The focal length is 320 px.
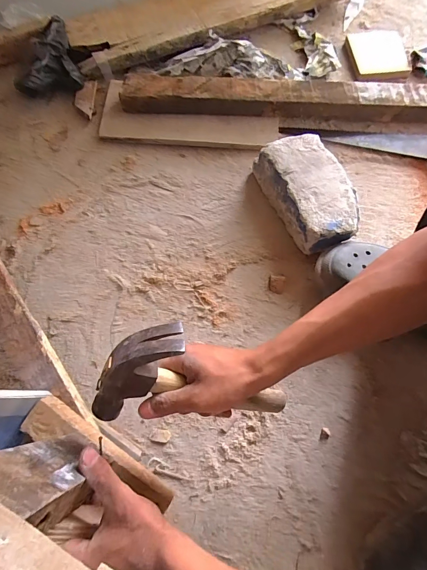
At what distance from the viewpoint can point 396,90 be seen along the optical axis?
630 millimetres

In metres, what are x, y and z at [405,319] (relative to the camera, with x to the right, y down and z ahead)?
(0.188, 0.034, 0.315)

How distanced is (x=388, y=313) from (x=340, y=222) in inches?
8.86

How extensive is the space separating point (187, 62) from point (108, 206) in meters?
0.35

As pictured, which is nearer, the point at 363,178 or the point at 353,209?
the point at 353,209

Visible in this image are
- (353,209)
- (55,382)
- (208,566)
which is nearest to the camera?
(208,566)

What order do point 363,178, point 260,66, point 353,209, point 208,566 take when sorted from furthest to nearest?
point 260,66 → point 363,178 → point 353,209 → point 208,566

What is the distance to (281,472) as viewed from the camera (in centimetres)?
45.1

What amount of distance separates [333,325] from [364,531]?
0.32 m

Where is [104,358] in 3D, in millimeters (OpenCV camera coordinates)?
(-172, 115, 508)

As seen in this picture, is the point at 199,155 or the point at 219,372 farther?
the point at 199,155

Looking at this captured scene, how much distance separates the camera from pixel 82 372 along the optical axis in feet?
1.63

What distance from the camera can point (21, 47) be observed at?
662mm

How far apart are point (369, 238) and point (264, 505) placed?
45.7 cm

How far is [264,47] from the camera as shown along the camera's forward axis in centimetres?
71.7

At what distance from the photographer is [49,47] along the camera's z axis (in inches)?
25.40

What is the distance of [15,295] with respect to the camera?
48.4cm

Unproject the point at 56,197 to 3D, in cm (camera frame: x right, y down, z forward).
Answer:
(-29.4, -16.2, 60.3)

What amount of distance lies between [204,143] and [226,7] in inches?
13.45

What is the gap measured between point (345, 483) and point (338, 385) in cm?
12.9

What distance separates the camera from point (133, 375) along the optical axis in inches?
11.75

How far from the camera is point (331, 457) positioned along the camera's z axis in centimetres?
45.7

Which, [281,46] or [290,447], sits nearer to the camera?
[290,447]
